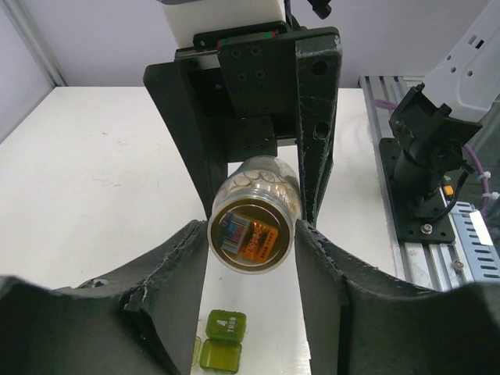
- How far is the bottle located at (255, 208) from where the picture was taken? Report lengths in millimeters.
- 136 mm
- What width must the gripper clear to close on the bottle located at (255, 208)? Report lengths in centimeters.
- 4.1 cm
